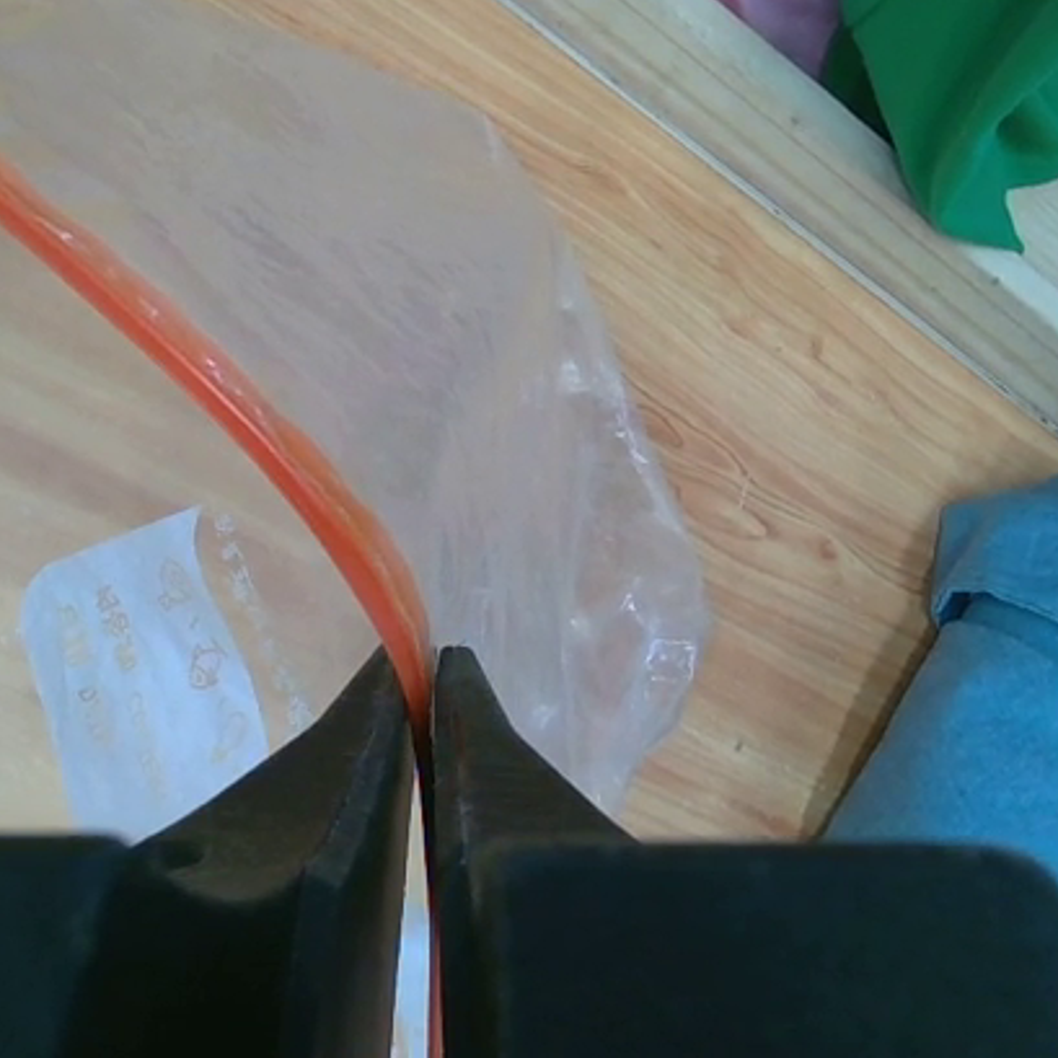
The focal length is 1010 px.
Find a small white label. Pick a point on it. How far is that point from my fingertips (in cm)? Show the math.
Where the fingertips would meet: at (424, 672), depth ≈ 14.9 cm
Small white label: at (140, 673), depth ≈ 31.7 cm
Forward = object depth - fingertip depth = 31.7 - 14.9 = 16.8 cm
Right of the fingertips ≈ -9.7 cm
Down from the fingertips ≈ 2.3 cm
Distance = √(forward² + right² + down²) = √(16.8² + (-9.7)² + 2.3²) = 19.5 cm
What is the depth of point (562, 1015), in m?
0.030
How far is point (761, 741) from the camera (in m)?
0.401
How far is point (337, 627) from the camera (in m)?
0.341
